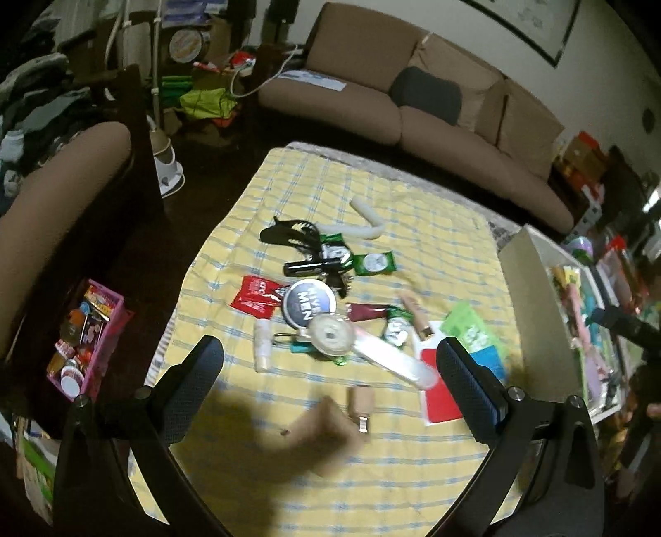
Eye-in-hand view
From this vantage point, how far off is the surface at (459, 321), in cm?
33.2
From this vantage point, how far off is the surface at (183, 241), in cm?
76.5
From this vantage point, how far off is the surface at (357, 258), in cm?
34.9
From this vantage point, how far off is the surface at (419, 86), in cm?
103.6
